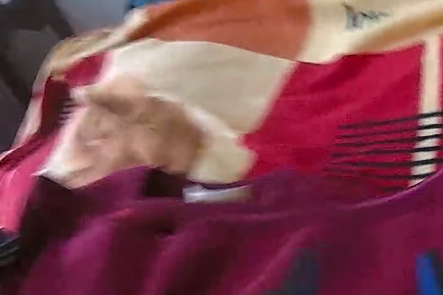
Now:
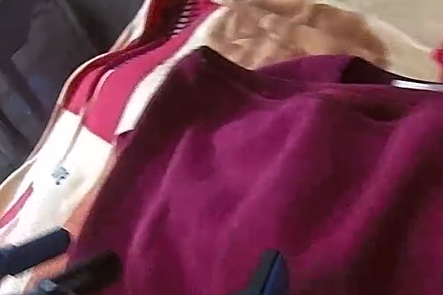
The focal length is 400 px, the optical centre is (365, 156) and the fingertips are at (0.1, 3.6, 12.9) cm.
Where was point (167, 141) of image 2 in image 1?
[29, 262]
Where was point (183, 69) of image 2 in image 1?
[32, 194]
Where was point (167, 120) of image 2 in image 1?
[26, 244]
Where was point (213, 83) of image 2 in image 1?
[52, 207]
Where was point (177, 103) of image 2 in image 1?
[31, 227]
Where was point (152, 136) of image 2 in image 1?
[18, 257]
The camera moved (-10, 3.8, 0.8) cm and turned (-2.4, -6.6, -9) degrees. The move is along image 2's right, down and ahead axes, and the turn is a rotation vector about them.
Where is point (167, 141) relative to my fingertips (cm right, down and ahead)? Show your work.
Same point in image 1: (29, 262)
Lens distortion: too large to triangulate
Depth by eye ≈ 22.2 cm
Right of the camera ≈ -12.1 cm
Down from the camera ≈ -0.9 cm
Offset = (right, down, depth) - fingertips = (-12.1, -0.9, 22.2) - (0.1, 3.6, 12.9) = (-12.2, -4.5, 9.3) cm
Between the fingers? no
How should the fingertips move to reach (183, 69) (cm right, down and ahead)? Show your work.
Same point in image 1: (32, 194)
Lens distortion: too large to triangulate
Depth by eye ≈ 23.0 cm
Right of the camera ≈ -11.5 cm
Down from the camera ≈ -5.5 cm
Offset = (right, down, depth) - fingertips = (-11.5, -5.5, 23.0) - (0.1, 3.6, 12.9) = (-11.6, -9.1, 10.1) cm
Between the fingers? no
